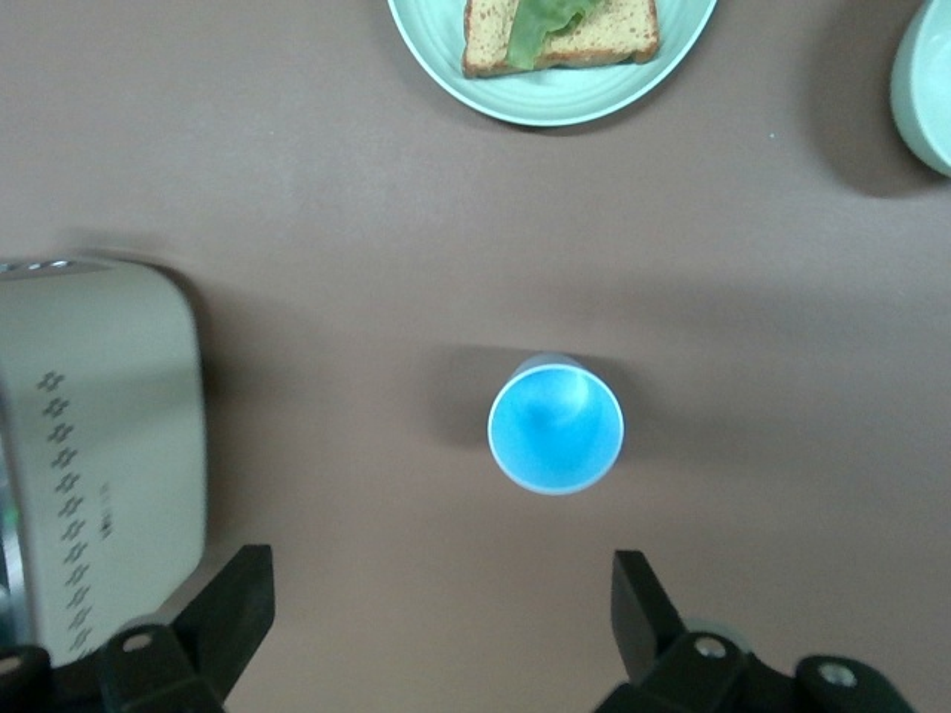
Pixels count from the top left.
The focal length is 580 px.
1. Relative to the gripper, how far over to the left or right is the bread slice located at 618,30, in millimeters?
91mm to the right.
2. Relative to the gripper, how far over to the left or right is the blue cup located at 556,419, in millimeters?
64mm to the right.
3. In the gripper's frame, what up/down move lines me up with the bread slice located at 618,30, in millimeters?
240mm up.
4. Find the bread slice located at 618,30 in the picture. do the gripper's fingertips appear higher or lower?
Lower.
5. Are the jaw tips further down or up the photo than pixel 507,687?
Up.
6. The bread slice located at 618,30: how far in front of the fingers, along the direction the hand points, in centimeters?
Approximately 19.0cm.
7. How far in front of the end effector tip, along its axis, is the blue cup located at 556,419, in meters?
Approximately 0.246m.
